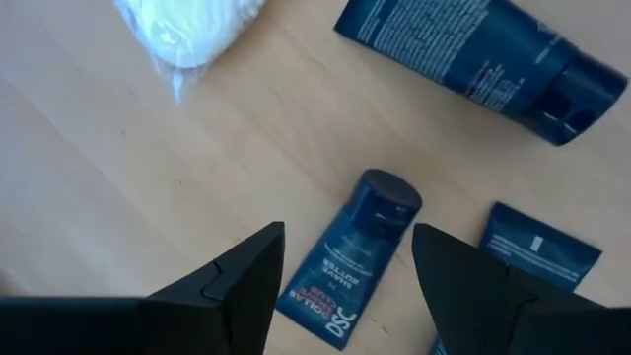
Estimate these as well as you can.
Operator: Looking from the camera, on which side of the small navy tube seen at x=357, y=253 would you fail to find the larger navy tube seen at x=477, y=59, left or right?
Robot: left
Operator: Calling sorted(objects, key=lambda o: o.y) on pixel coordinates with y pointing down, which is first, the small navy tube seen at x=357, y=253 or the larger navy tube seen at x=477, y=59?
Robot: the larger navy tube
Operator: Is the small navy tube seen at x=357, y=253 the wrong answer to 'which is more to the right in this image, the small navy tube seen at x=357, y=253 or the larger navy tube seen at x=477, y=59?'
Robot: yes
